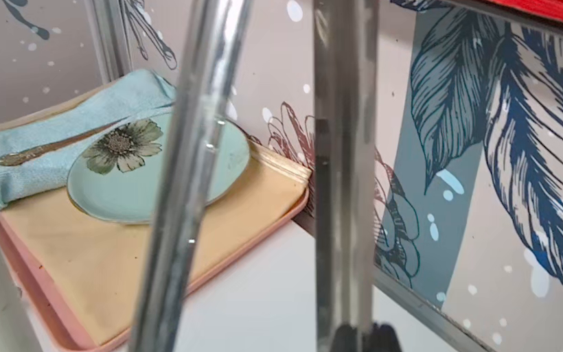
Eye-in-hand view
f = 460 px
depth to point (57,125) (cm): 68
distance from point (93,327) to point (528,251) (cm): 37
point (8,222) camera depth (cm): 55
estimated depth of point (93,327) (cm): 44
point (528,251) depth value (cm): 38
point (59,88) depth value (cm): 80
point (117,348) distance from viewpoint (cm): 44
